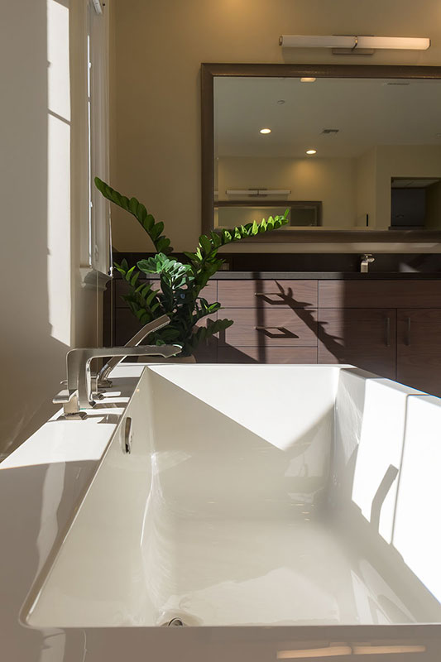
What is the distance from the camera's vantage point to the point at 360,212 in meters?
3.11

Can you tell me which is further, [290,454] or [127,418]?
[290,454]

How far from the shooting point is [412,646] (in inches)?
12.0

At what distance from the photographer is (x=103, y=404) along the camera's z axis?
103cm

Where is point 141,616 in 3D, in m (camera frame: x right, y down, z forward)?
(-0.12, 0.42, 0.81)

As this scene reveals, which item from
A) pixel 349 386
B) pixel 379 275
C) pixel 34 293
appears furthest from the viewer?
pixel 379 275

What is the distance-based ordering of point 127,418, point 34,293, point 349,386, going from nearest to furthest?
point 127,418
point 349,386
point 34,293

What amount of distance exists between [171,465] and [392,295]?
165cm

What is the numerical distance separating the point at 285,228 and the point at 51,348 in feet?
5.93

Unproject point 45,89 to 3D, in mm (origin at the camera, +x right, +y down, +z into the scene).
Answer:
(-516, -713, 1637)

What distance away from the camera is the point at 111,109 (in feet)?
9.62

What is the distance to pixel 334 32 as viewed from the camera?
10.1ft

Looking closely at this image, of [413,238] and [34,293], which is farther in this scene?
[413,238]

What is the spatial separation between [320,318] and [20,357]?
1.47m

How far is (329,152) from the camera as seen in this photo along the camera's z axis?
10.2ft

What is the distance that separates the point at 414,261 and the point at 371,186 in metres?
0.49

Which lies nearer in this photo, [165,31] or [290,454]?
[290,454]

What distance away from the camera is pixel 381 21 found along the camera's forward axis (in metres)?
3.11

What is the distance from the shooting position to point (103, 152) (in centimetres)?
232

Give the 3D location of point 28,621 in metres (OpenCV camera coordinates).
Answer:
(-0.11, 0.17, 0.32)

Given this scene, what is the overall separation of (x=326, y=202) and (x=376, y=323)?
32.9 inches

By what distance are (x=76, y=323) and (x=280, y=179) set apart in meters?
1.75

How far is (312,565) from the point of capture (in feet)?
3.62
